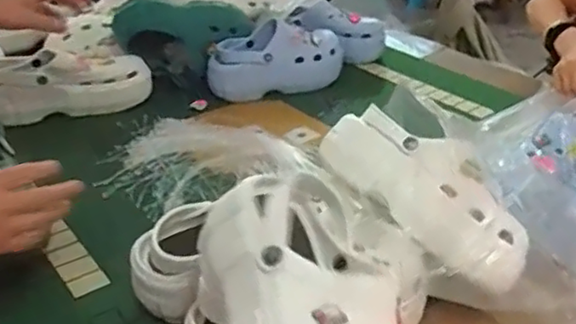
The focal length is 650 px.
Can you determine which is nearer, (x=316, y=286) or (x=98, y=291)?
(x=316, y=286)

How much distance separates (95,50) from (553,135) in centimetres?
76.2

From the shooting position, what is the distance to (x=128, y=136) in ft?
3.175

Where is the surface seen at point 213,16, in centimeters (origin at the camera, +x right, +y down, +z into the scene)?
(-12.3, -24.4, 108.7)

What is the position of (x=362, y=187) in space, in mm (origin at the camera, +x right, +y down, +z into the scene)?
(77, 26, 668)

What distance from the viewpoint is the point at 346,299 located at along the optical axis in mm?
480

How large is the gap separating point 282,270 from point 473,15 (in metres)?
1.315

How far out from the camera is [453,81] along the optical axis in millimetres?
1188

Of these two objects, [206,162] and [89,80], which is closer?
[206,162]

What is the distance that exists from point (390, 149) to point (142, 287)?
28.1 cm

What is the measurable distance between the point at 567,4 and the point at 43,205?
3.022 ft

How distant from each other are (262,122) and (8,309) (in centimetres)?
46.1

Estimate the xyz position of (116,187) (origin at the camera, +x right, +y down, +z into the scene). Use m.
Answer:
(-0.221, 0.032, 0.862)

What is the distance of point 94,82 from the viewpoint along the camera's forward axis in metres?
1.025

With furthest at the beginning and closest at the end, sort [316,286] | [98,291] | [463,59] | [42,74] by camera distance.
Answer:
[463,59] → [42,74] → [98,291] → [316,286]

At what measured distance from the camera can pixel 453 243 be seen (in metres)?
0.616

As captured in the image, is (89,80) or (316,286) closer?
(316,286)

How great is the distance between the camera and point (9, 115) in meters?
1.007

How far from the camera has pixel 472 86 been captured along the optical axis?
117.0cm

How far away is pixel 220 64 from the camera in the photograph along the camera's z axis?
1068mm

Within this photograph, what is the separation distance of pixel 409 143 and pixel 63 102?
1.947 ft

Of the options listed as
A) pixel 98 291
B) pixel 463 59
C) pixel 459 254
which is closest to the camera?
pixel 459 254

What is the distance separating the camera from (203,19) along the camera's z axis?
1.083 m
